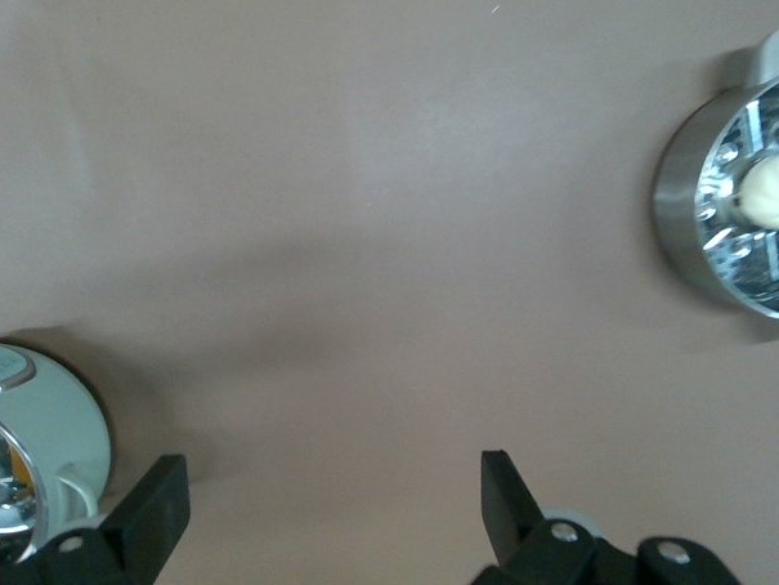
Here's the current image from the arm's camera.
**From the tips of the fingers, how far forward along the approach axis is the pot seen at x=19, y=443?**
Approx. 10.8 in.

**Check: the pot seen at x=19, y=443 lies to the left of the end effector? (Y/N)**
Y

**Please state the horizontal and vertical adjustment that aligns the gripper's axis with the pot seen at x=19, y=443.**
Left: 12.0 in, down: 4.8 in.

